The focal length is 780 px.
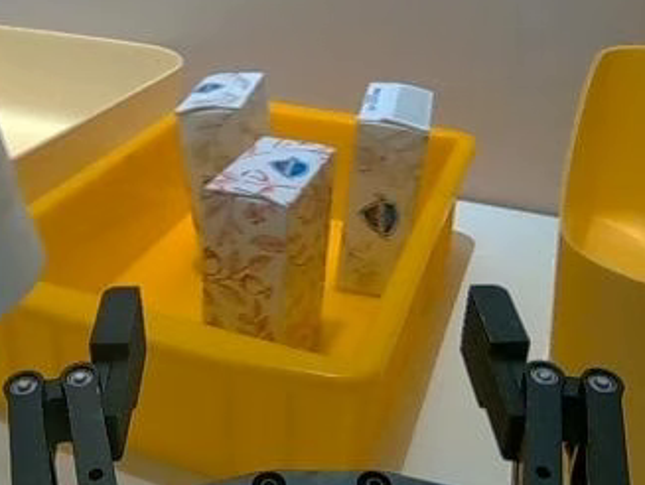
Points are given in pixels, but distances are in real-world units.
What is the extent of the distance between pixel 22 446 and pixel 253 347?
0.416 ft

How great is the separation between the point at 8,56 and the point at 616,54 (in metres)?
0.454

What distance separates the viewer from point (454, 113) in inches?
20.36

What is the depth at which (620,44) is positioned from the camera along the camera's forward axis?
0.465 meters

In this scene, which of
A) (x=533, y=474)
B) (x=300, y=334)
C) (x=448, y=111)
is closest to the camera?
(x=533, y=474)

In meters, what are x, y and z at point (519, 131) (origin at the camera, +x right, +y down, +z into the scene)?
(0.127, -0.073, 0.509)

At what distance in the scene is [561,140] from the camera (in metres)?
0.504

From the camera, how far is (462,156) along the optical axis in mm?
420

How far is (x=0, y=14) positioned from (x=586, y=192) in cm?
46.6

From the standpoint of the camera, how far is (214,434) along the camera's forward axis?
29.0 cm

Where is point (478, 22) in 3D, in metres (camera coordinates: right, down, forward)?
(0.098, -0.138, 0.483)

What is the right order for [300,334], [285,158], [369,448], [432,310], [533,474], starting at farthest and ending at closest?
[432,310] > [300,334] > [285,158] > [369,448] > [533,474]

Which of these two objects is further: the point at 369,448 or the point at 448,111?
the point at 448,111

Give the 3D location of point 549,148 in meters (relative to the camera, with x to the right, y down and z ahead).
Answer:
(0.145, -0.061, 0.508)

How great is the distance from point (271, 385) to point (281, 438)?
0.088 ft

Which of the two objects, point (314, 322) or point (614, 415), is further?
point (314, 322)

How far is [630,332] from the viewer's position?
9.10 inches

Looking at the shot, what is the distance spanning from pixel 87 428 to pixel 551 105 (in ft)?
1.368

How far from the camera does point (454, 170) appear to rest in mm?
403

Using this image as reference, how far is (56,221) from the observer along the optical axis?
35.6 cm

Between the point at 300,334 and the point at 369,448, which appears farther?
the point at 300,334

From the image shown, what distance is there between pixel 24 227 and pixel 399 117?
0.679 ft

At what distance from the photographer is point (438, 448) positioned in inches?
13.11
